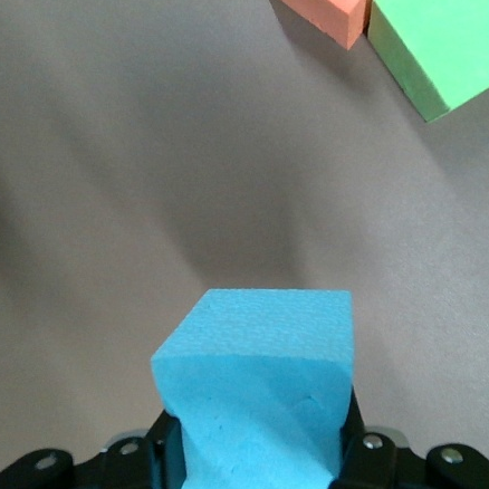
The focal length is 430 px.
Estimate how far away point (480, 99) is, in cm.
23.9
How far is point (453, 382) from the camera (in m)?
0.27
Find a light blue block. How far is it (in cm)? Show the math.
Location: (252, 373)
Edge pixels: (163, 400), (348, 400)
Apparent size = 348 - 163 = 185 px
True size: about 5.4 cm
Distance = focal length * true size / apparent size = 430 * 5.4 / 185 = 12.6 cm
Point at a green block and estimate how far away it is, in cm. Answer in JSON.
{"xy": [449, 35], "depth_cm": 18.4}
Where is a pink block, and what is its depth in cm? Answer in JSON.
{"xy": [334, 3], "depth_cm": 18.9}
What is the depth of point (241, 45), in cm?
25.1
